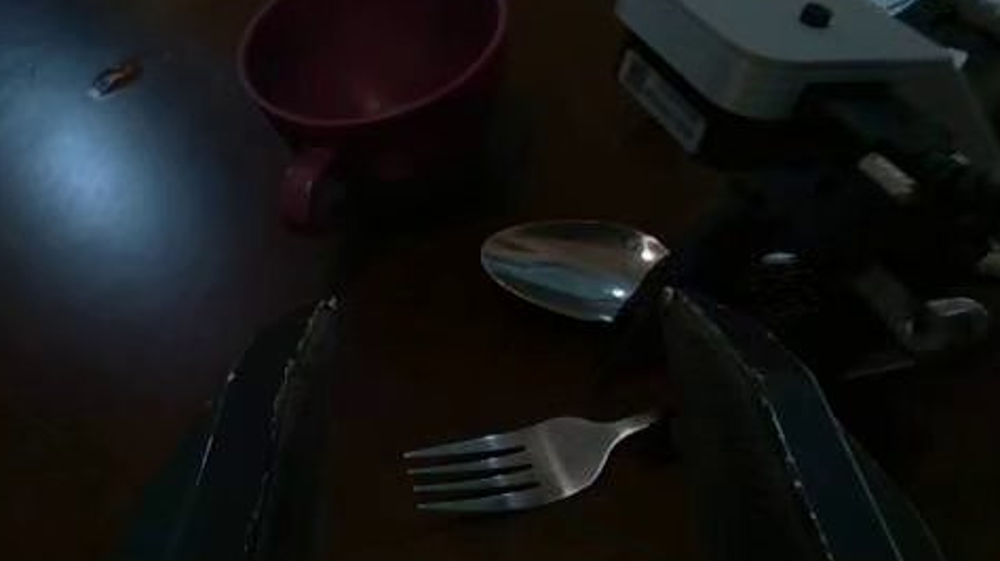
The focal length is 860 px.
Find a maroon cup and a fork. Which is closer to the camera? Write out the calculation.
Maroon cup: at (368, 62), depth ≈ 32.8 cm
Fork: at (524, 469), depth ≈ 23.3 cm
Depths: 23.3 < 32.8
Answer: fork
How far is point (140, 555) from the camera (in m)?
0.07
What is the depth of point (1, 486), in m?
0.27
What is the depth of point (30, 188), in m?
0.37
